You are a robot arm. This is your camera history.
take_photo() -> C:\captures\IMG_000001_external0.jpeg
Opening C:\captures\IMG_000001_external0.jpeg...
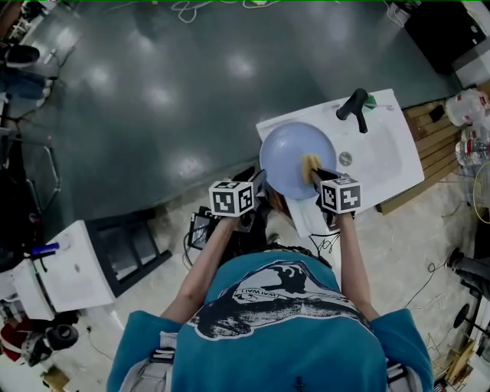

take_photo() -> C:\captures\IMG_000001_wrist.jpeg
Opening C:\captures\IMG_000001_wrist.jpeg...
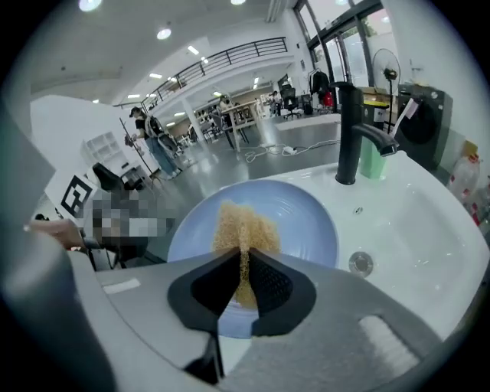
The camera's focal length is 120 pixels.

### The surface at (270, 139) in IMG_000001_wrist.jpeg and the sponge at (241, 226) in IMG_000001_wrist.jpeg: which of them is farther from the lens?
surface at (270, 139) in IMG_000001_wrist.jpeg

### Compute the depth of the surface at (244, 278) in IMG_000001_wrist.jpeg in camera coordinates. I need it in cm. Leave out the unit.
9.7

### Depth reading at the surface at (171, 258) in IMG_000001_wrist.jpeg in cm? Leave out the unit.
15.4

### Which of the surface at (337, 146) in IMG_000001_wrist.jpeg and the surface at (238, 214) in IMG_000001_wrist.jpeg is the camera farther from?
surface at (337, 146) in IMG_000001_wrist.jpeg

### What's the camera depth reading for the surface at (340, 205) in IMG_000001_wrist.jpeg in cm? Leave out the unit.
17.3

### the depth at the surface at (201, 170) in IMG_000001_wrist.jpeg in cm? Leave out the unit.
190.4

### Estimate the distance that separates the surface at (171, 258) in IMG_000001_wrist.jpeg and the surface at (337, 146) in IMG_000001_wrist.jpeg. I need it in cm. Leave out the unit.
183.9

